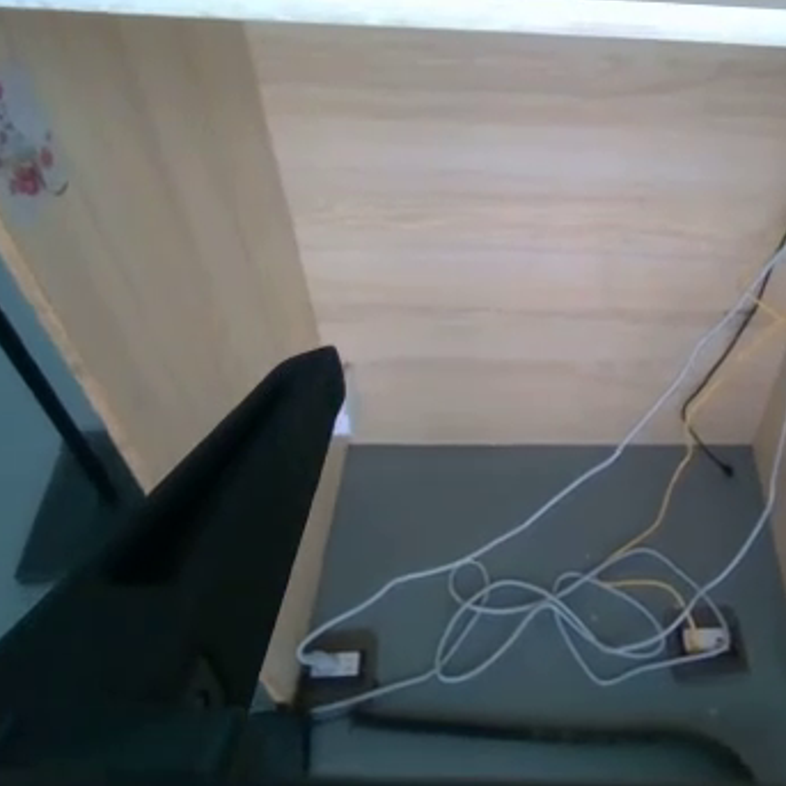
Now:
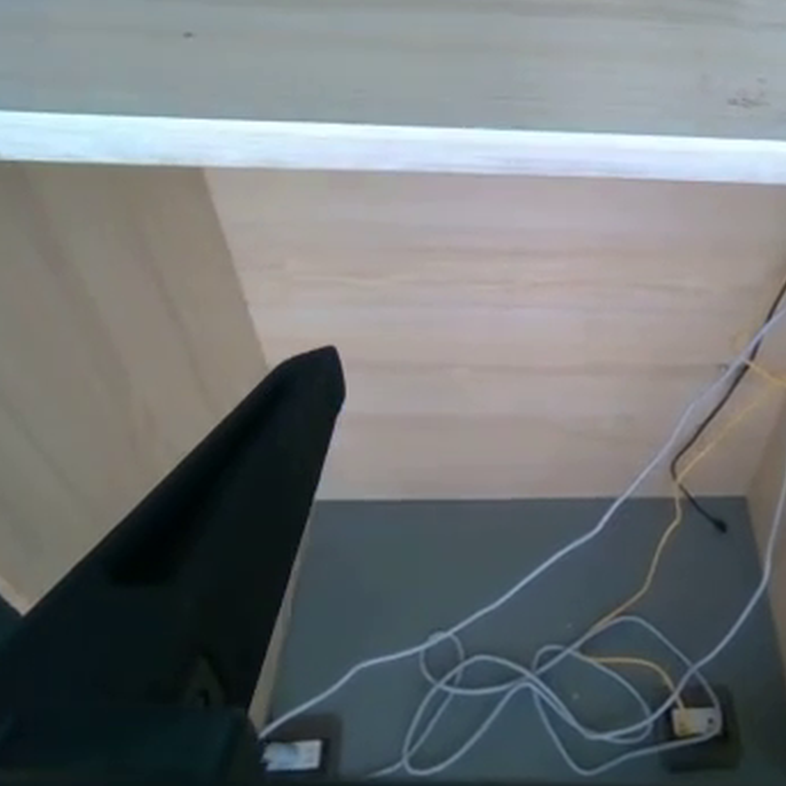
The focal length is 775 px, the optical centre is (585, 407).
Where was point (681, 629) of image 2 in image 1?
[690, 559]
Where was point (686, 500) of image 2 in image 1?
[697, 446]
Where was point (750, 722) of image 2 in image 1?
[755, 640]
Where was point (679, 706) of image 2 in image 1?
[689, 626]
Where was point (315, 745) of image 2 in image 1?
[353, 656]
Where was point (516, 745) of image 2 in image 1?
[540, 658]
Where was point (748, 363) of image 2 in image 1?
[755, 302]
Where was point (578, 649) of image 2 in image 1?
[595, 576]
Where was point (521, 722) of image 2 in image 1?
[543, 638]
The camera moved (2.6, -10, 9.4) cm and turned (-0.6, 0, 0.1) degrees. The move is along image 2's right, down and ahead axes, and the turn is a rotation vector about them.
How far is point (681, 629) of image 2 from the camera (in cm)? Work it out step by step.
In image 1: (690, 559)
Lens distortion: small
With the camera's turn undone = (690, 559) rotated by (0.6, 0, -0.1) degrees = (690, 550)
Shift in y = 550 - 629 = -79 px
Pixels from centre = 550 - 407 = 143 px
Depth = (focal length × move down - pixels from centre × move ahead) / shift = (775 × (-10) - 143 × 9.4) / (-79) = (-7750 - 1344.2) / (-79) = -9094.2 / (-79) = 115.1 cm
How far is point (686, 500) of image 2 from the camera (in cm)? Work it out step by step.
In image 1: (697, 446)
Lens distortion: small
With the camera's turn undone = (697, 446) rotated by (0.6, 0, -0.1) degrees = (697, 438)
Shift in y = 438 - 500 = -62 px
Pixels from centre = 438 - 407 = 31 px
Depth = (focal length × move down - pixels from centre × move ahead) / shift = (775 × (-10) - 31 × 9.4) / (-62) = (-7750 - 291.4) / (-62) = -8041.4 / (-62) = 129.7 cm
